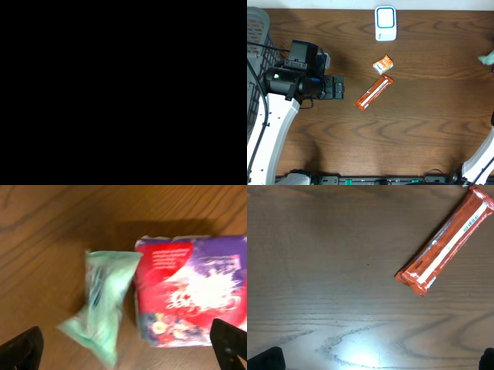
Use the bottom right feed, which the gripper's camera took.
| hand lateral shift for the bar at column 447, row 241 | Right: 9.6 cm |
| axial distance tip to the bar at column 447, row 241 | 22.4 cm |
